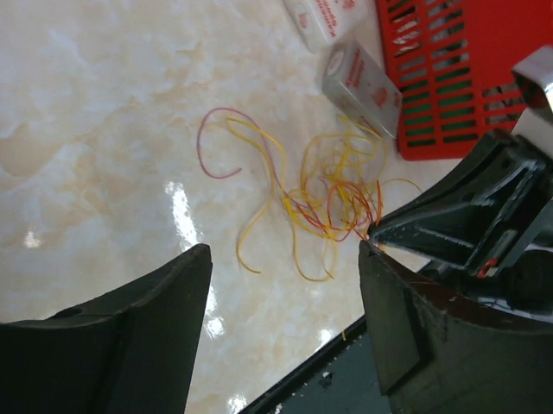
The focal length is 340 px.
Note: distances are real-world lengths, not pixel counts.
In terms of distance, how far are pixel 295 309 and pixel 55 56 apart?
28.1cm

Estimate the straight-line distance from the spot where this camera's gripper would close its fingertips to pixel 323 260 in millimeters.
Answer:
222

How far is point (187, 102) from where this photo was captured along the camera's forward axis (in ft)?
0.895

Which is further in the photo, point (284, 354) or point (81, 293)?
point (284, 354)

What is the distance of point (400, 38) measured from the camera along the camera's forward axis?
0.430 metres

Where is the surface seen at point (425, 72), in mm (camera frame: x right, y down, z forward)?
(177, -166, 410)

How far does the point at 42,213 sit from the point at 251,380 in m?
0.214

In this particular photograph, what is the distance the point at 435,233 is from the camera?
270 millimetres

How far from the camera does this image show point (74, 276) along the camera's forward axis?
0.216 meters

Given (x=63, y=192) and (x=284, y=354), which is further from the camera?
(x=284, y=354)

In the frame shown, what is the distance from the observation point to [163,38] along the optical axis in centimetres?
26.3

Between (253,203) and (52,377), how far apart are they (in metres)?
0.258

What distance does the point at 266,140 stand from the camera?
0.322 m

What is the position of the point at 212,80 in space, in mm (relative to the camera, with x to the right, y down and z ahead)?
(-59, -109, 288)

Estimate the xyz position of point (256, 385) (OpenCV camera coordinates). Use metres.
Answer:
(-0.022, 0.160, 0.301)

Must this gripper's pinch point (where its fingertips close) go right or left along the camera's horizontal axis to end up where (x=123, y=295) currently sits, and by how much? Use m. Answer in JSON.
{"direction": "left", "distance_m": 0.042}

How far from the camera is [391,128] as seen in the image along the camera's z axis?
0.412 meters

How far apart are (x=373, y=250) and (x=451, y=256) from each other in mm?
185

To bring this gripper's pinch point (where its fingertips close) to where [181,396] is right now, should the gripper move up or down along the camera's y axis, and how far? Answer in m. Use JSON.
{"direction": "down", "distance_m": 0.043}

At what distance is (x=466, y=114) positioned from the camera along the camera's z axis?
1.245 ft

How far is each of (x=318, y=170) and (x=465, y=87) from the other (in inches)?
7.56

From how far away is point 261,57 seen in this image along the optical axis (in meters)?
0.324

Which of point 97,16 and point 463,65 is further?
point 463,65

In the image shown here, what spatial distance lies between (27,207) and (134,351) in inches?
7.01

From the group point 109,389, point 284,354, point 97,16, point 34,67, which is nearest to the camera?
point 109,389

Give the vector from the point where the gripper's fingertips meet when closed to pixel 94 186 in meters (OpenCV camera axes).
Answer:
(-0.127, -0.033, 0.077)

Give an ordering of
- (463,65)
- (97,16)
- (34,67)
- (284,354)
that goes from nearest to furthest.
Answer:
(34,67), (97,16), (284,354), (463,65)
